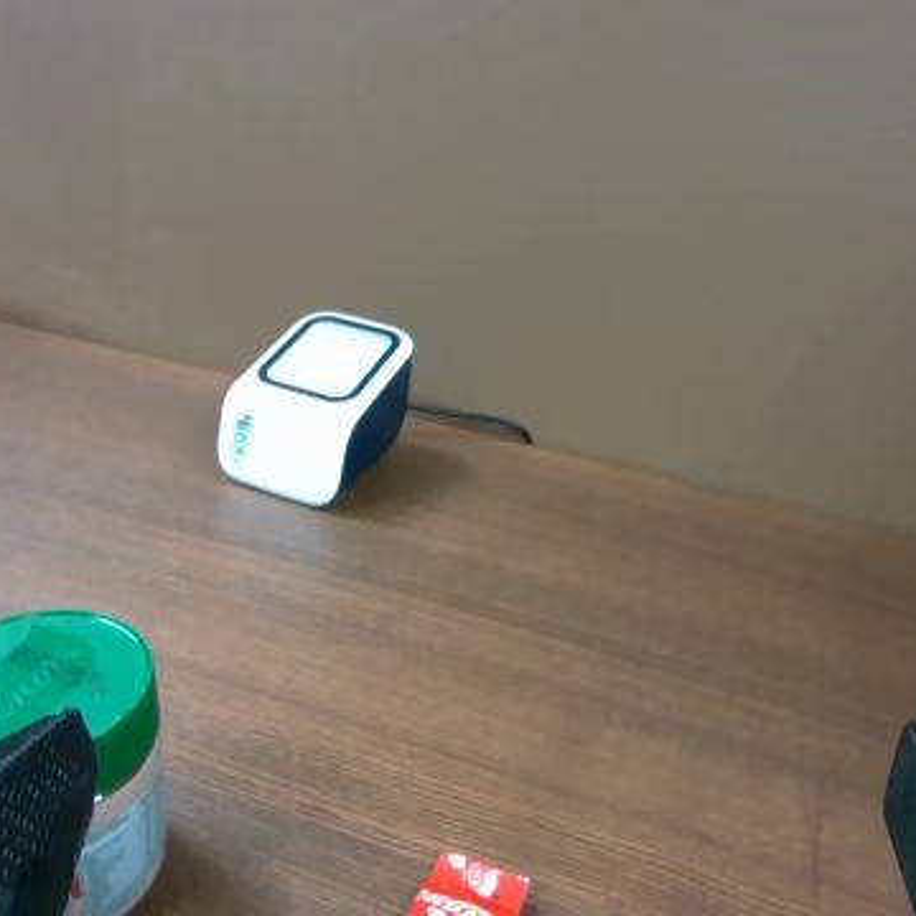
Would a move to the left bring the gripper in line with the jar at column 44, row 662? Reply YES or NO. YES
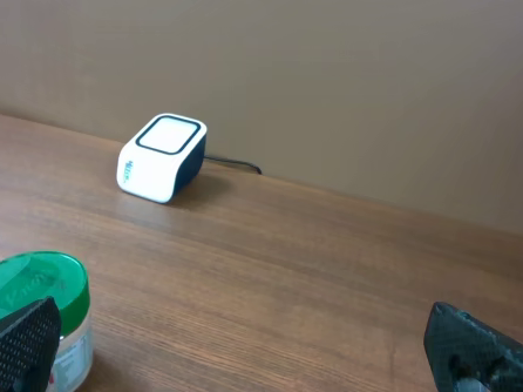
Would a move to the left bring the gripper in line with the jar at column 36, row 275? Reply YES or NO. YES
